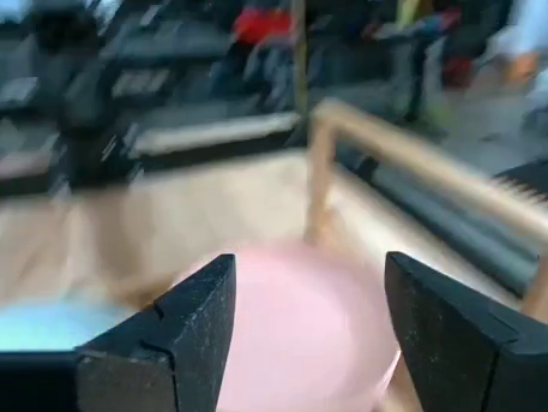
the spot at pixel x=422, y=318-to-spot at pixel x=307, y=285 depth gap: 285 mm.
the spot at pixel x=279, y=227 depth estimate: 506 mm.
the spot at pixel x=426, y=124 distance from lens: 3447 mm.
